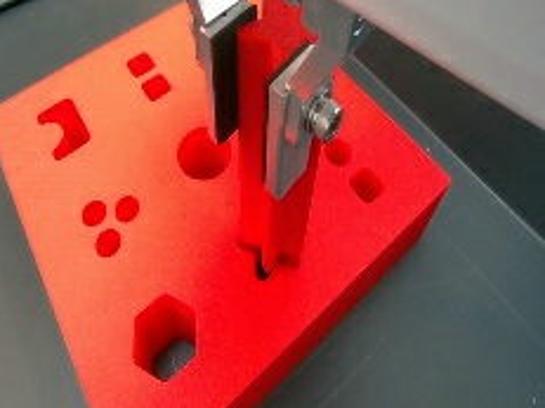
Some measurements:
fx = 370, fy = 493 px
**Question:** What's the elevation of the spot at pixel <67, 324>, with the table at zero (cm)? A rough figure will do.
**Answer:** 5

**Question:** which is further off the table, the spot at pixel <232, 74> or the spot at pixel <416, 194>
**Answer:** spot at pixel <232, 74>

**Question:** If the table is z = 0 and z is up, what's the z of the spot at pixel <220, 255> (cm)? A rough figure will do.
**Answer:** 5

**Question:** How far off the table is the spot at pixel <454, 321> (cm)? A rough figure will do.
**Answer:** 0

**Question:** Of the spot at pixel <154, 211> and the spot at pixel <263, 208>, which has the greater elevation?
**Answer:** spot at pixel <263, 208>

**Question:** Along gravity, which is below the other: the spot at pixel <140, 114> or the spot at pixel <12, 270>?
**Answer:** spot at pixel <12, 270>

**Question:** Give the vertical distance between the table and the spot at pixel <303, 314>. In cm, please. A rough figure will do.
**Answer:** 5

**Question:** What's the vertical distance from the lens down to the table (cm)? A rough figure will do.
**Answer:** 23

